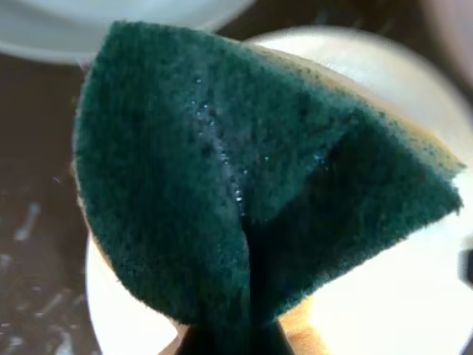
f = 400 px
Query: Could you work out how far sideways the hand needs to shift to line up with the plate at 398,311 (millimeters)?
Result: 82 millimeters right
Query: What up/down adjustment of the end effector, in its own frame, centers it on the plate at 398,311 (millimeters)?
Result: 77 millimeters down
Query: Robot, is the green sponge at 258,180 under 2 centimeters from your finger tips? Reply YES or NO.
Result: NO
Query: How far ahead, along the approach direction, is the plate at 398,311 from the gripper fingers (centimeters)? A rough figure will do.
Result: 8 centimeters
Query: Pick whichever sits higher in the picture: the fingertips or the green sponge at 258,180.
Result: the green sponge at 258,180
